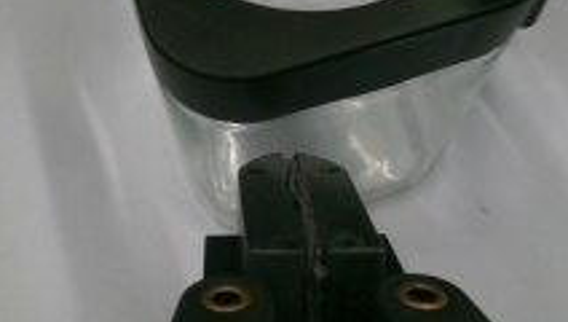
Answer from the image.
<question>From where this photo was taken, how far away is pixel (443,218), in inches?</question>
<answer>6.6 inches</answer>
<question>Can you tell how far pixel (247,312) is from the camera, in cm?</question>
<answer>6.8 centimeters</answer>
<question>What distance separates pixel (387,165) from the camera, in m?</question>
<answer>0.171 meters</answer>
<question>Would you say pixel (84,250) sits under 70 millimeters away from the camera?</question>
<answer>no</answer>
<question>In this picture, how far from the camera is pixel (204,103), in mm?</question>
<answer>90 millimeters</answer>
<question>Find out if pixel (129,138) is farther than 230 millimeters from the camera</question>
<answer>no</answer>
